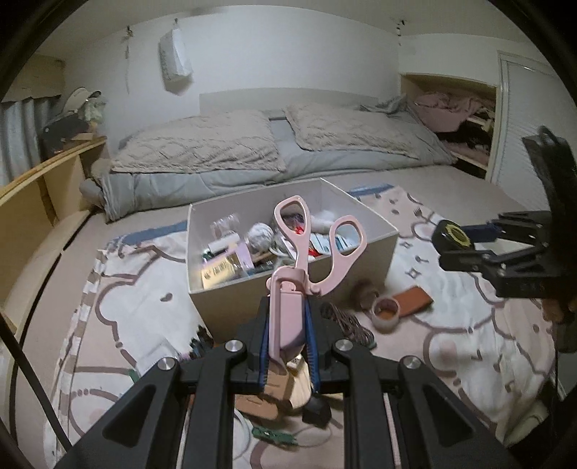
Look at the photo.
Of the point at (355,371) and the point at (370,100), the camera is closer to the point at (355,371).
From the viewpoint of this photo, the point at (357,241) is 0.43 meters away.
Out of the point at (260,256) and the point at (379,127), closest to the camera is the point at (260,256).
